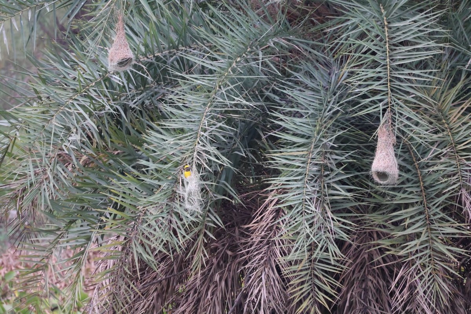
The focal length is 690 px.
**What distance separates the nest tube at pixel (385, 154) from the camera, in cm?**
I'd estimate 309.3 cm.

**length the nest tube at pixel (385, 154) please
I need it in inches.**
Roughly 13.4 in at its longest.

